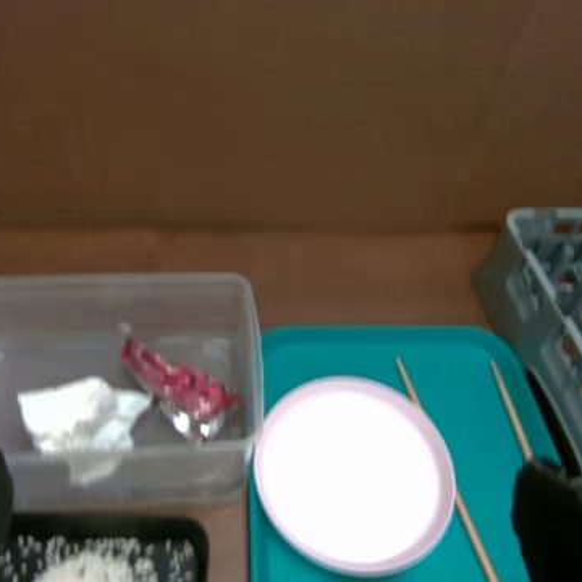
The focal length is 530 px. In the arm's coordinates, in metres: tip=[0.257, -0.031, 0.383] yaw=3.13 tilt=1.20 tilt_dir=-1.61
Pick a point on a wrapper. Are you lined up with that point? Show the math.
Wrapper: pixel (177, 388)
Going straight down, the gripper lands: below the image
Offset right in the image ≈ -0.059 m
Offset up in the image ≈ 0.238 m
Image right, in the arm's axes = (cos(yaw), sin(yaw)) = (cos(3.13), sin(3.13)) = (-1.000, 0.012)
Image up, in the arm's axes = (-sin(yaw), cos(yaw)) = (-0.012, -1.000)
Move = offset right · image right + offset up · image up = -0.059 · (-1.000, 0.012) + 0.238 · (-0.012, -1.000) = (0.056, -0.239) m
New position = tip + move = (0.257, -0.031) + (0.056, -0.239) = (0.313, -0.270) m
Distance to move = √(0.056² + (-0.239)²) = 0.245 m
Lined up (within 0.02 m)? 0.245 ≥ 0.02, so no
